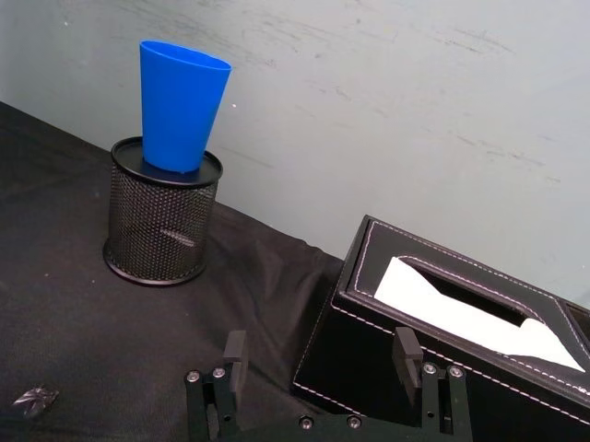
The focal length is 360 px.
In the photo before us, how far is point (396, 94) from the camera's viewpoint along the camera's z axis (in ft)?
2.007

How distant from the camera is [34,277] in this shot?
0.880ft

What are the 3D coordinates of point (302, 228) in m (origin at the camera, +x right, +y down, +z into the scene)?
(0.018, 0.015, 0.771)

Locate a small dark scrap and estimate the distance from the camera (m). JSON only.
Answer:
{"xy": [34, 400], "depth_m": 0.197}

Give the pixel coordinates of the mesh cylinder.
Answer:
(161, 215)

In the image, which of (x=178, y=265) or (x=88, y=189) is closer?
(x=178, y=265)

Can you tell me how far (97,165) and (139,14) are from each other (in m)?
0.431

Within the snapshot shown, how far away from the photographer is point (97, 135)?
2.765 feet

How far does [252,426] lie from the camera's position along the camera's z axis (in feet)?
0.721

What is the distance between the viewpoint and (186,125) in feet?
0.829

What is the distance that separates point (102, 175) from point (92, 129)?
20.41 inches

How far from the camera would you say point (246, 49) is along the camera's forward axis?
659 millimetres

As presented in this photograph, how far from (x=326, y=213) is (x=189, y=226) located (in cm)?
48.1

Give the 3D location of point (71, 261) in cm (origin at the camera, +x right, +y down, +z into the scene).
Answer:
(-18.1, 3.2, 29.3)

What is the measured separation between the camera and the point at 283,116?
2.255 feet

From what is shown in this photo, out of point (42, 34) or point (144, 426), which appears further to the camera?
point (42, 34)

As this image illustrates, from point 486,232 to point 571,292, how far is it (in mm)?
183

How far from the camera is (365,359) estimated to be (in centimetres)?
21.6

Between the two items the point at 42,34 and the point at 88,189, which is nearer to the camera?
the point at 88,189
